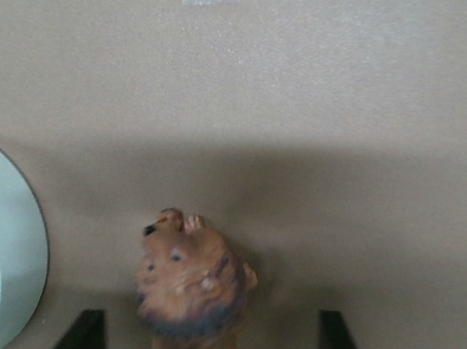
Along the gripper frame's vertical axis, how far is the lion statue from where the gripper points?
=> Up by 2.5 centimeters
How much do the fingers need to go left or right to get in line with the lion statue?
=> Left by 0.2 centimeters
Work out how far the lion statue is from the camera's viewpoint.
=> About 12.3 centimeters
